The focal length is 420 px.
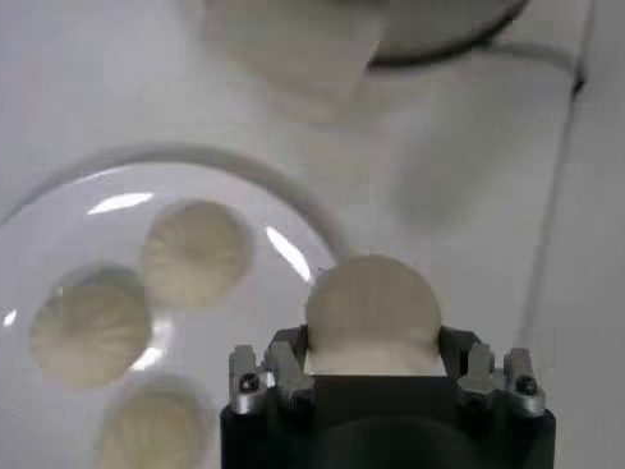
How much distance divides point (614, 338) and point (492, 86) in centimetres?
30.5

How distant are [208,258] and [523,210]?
358mm

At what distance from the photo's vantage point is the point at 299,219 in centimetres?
42.4

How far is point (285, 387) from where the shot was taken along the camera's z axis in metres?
0.15

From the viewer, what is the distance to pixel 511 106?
478 mm

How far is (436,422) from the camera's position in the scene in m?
0.13

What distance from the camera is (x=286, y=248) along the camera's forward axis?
409 millimetres

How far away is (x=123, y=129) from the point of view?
405mm

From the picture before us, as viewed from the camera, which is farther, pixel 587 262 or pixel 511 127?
pixel 511 127

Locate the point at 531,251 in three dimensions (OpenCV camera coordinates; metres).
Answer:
(0.261, 0.020, 0.475)

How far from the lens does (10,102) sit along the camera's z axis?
0.39 metres

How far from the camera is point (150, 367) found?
1.308ft

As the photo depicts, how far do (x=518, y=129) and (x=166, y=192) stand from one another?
39.6 cm

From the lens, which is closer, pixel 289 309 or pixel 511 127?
pixel 289 309

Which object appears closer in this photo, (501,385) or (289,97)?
(501,385)

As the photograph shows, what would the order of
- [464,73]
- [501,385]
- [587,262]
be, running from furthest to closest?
[464,73]
[587,262]
[501,385]

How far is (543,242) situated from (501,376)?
1.255 ft

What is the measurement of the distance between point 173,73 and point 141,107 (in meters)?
0.04

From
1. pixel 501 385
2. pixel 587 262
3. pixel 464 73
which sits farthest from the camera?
pixel 464 73

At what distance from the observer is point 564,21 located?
0.50m

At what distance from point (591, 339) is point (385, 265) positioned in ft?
0.82

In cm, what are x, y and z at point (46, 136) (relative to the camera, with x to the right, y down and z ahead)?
(-23.5, -8.7, 39.5)

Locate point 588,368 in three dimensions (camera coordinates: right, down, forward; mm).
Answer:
(239, 116, 337)
